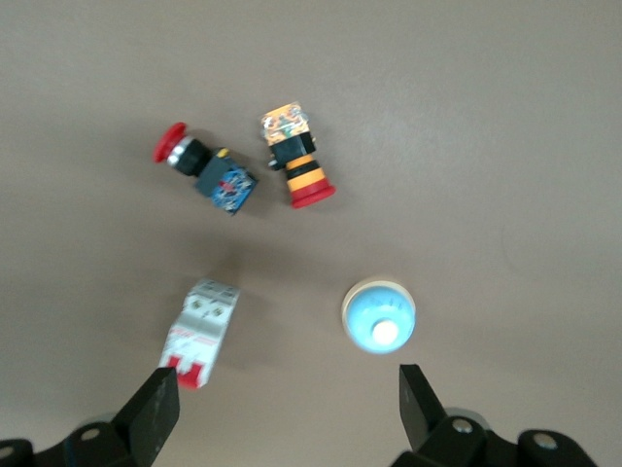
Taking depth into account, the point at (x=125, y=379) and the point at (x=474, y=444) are 354 mm apart.
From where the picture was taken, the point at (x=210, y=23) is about 289 mm away.
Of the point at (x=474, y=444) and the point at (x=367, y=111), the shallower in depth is the point at (x=474, y=444).
